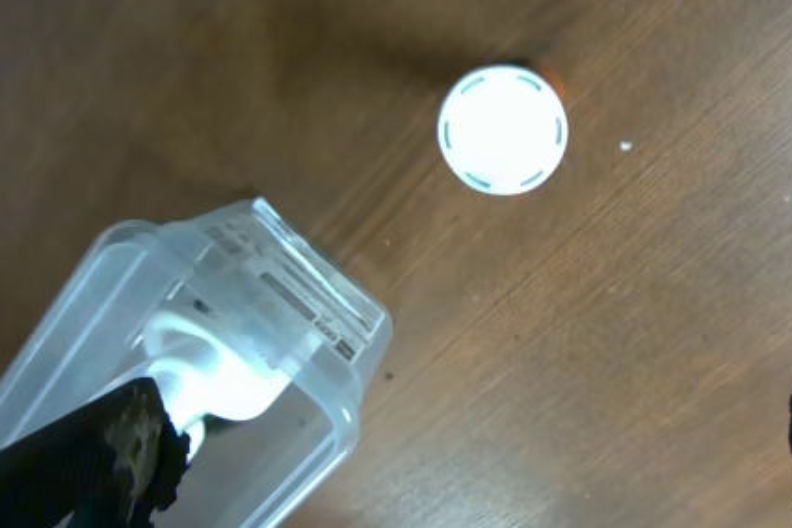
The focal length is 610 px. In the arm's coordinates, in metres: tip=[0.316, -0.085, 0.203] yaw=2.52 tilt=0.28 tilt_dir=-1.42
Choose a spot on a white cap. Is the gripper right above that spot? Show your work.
White cap: pixel (504, 121)
Spot straight below the gripper: (539, 171)
Error right in the image ≈ -0.017 m
Error up in the image ≈ 0.024 m
Image right, in the arm's axes = (cos(yaw), sin(yaw)) = (cos(2.52), sin(2.52)) = (-0.813, 0.582)
Image up, in the arm's axes = (-sin(yaw), cos(yaw)) = (-0.582, -0.813)
Move = error right × image right + error up × image up = -0.017 × (-0.813, 0.582) + 0.024 × (-0.582, -0.813) = (0.000, -0.029) m
Target = tip + move = (0.316, -0.085) + (0.000, -0.029) = (0.316, -0.114) m
Length of the move = √(0.000² + (-0.029)²) = 0.029 m
Lined up (within 0.02 m)? 0.029 ≥ 0.02, so no
